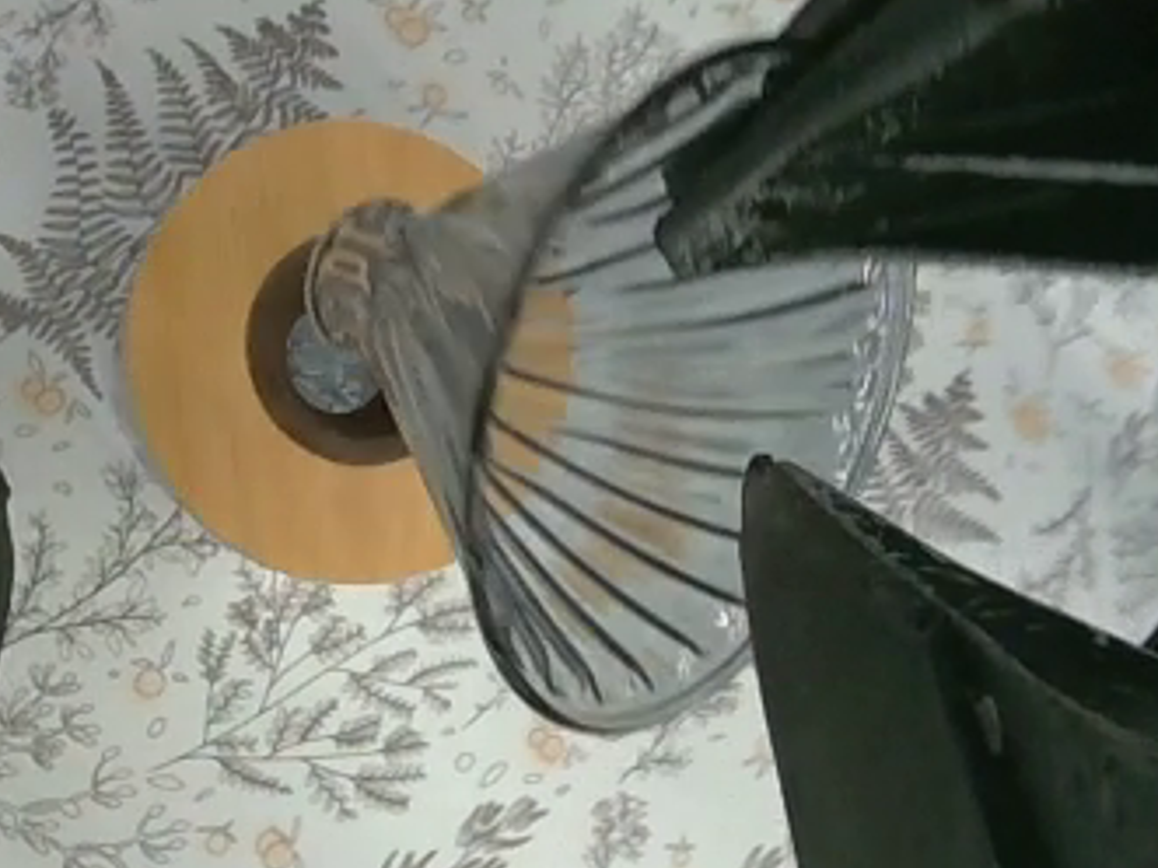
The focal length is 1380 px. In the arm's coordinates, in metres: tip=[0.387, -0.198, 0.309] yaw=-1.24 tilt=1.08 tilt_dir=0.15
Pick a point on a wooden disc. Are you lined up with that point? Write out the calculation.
Wooden disc: at (327, 509)
Going straight down, the gripper lands at: (87, 551)
Gap right in the picture: about 0.048 m
Gap up in the picture: about 0.009 m
Picture right, in the arm's axes = (cos(yaw), sin(yaw)) = (cos(-1.24), sin(-1.24)) = (0.325, -0.946)
Picture up, in the arm's axes = (-sin(yaw), cos(yaw)) = (0.946, 0.325)
Move = gap right * picture right + gap up * picture up = 0.048 * (0.325, -0.946) + 0.009 * (0.946, 0.325) = (0.024, -0.042) m
Target = tip + move = (0.387, -0.198) + (0.024, -0.042) = (0.411, -0.240) m
Distance to move = sqrt(0.024^2 + (-0.042)^2) = 0.048 m
Lined up (within 0.02 m)? 0.048 >= 0.02, so no
